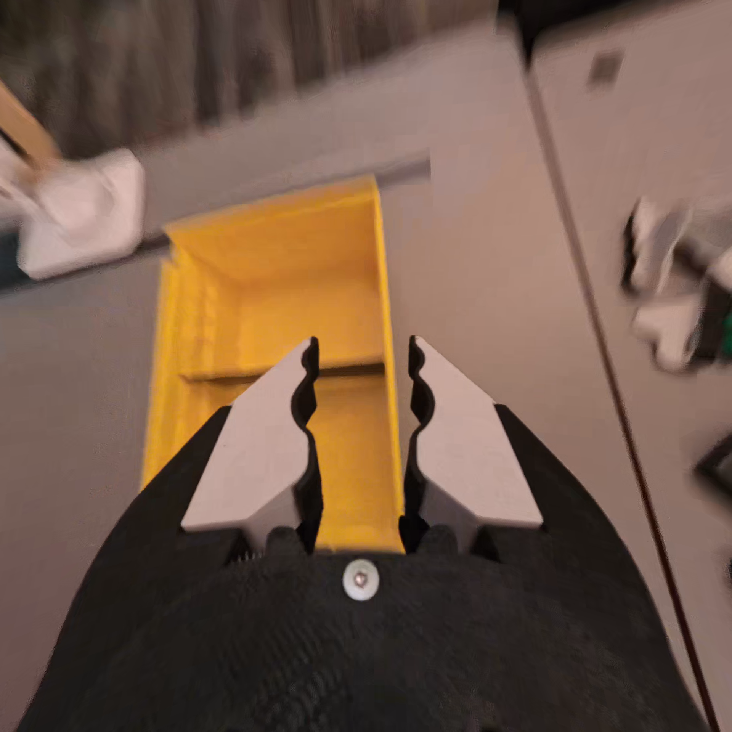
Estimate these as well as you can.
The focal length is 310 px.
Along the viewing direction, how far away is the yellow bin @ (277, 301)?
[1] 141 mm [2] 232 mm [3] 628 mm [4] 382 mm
4
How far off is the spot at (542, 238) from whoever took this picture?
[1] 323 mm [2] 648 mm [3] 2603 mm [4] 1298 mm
1
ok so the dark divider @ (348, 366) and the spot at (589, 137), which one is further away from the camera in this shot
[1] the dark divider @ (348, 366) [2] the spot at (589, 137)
2
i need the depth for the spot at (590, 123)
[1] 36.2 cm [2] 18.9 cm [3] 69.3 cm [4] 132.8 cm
1
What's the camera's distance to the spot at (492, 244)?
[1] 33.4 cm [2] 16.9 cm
1
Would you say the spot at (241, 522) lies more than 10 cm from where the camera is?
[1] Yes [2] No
2
